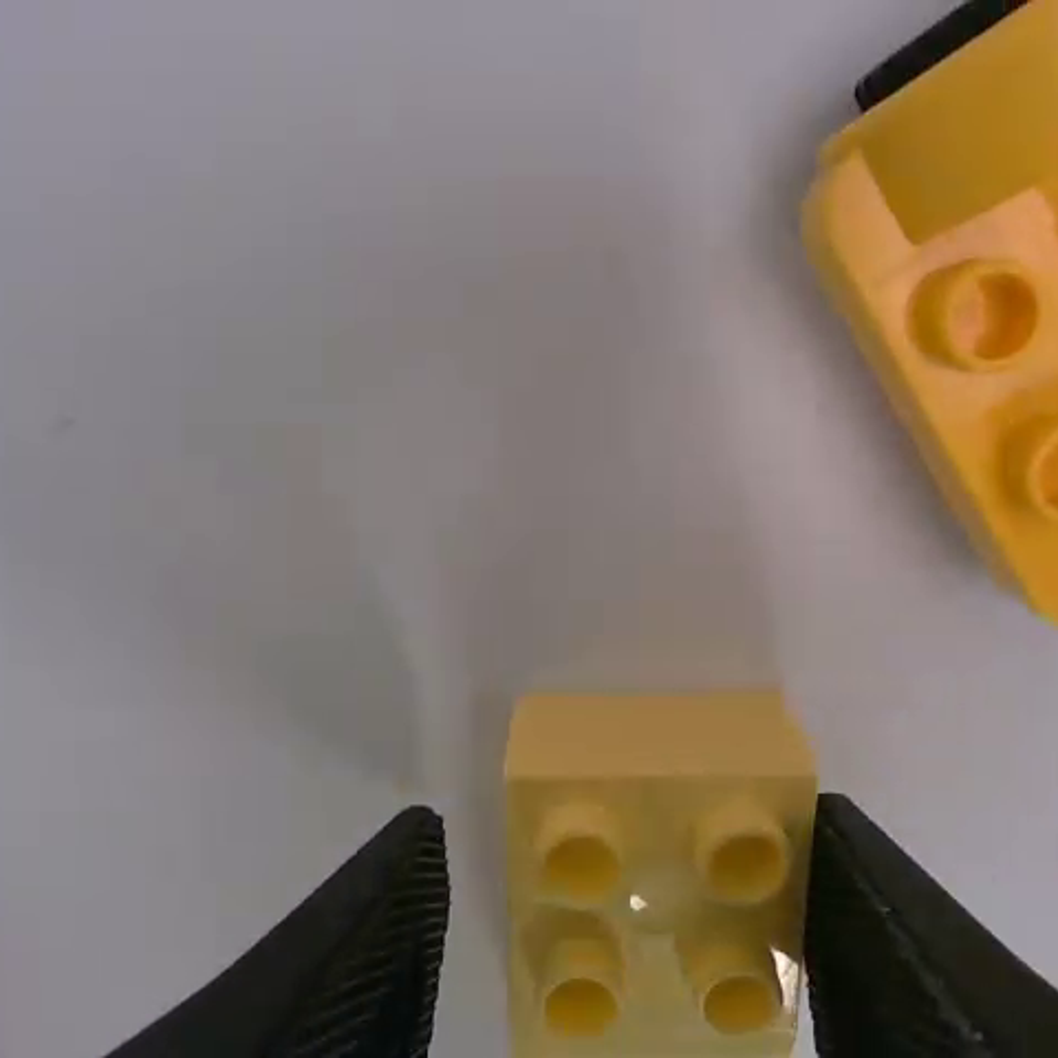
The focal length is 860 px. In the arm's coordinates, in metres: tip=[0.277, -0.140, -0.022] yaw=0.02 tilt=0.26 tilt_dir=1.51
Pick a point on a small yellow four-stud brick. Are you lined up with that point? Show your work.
Small yellow four-stud brick: at (660, 862)
Where the gripper would land: (627, 849)
Error right in the picture ≈ 0.003 m
Error up in the picture ≈ 0.004 m
Picture right, in the arm's axes = (cos(yaw), sin(yaw)) = (cos(0.02), sin(0.02)) = (1.000, 0.020)
Picture up, in the arm's axes = (-sin(yaw), cos(yaw)) = (-0.020, 1.000)
Move = error right × picture right + error up × picture up = 0.003 × (1.000, 0.020) + 0.004 × (-0.020, 1.000) = (0.003, 0.004) m
Goal = tip + move = (0.277, -0.140) + (0.003, 0.004) = (0.280, -0.136) m
Length of the move = √(0.003² + 0.004²) = 0.005 m
Lined up (within 0.02 m)? 0.005 < 0.02, so yes
